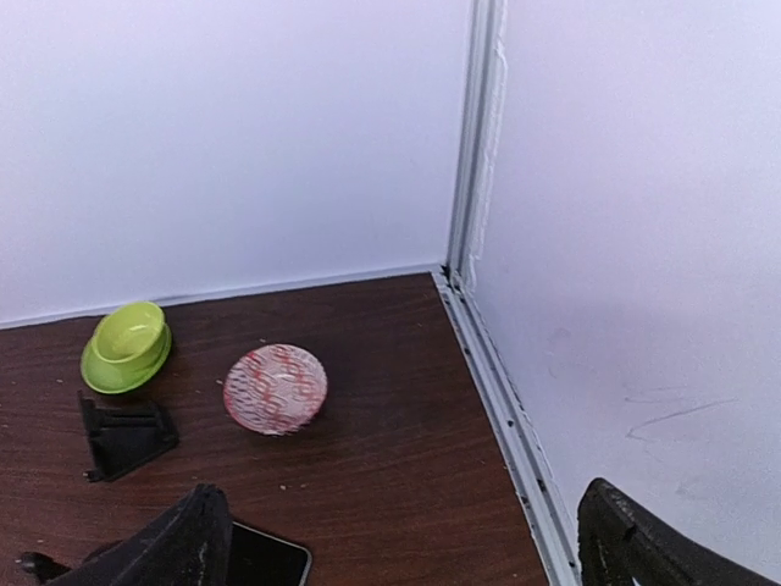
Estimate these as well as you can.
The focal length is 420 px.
Relative to the jaws, the side-to-side position of the phone is 134 millimeters left.
In the gripper frame, the phone's up/down displacement from the approach line is 294 millimeters down.
The distance from the camera to the phone is 336 millimeters.
